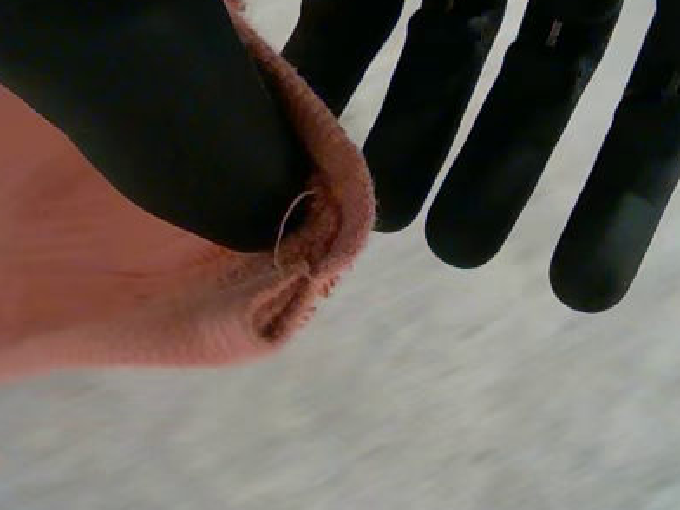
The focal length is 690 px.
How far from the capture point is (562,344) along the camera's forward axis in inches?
21.37

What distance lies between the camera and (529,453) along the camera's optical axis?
521 mm

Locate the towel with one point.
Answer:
(89, 295)

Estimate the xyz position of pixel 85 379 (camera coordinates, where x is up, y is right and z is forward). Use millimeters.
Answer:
(-86, -175, 478)

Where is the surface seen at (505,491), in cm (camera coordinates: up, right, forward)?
(-18.2, 12.7, 51.2)

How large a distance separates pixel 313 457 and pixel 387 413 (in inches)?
2.51

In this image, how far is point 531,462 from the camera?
1.705ft

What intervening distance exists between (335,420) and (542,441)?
0.17m

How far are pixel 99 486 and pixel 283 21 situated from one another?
38.5cm

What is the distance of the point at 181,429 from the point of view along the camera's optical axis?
482 millimetres

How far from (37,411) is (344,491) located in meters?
0.22

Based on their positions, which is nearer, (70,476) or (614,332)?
(70,476)

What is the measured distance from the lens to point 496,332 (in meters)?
0.54

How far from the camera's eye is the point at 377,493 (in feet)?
1.63

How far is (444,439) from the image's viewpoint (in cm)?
51.2

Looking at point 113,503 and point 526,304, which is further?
point 526,304

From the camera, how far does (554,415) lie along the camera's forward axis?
0.53 metres
